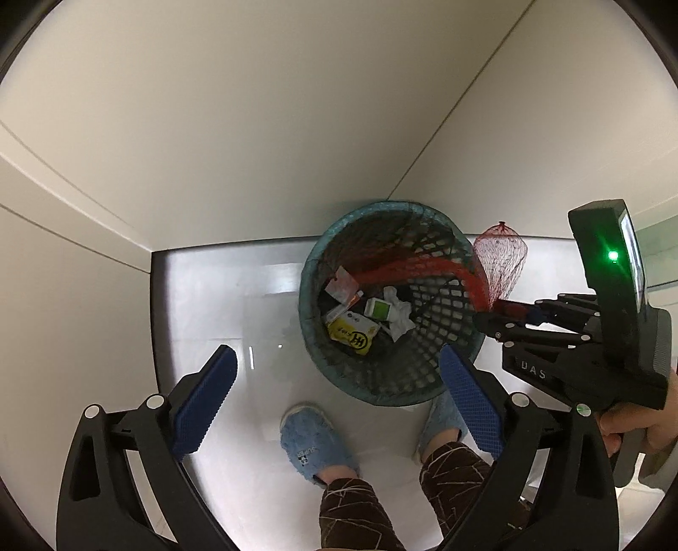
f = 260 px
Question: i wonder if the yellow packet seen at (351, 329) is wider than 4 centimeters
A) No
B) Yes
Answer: B

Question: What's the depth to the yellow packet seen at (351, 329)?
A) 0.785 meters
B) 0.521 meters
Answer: B

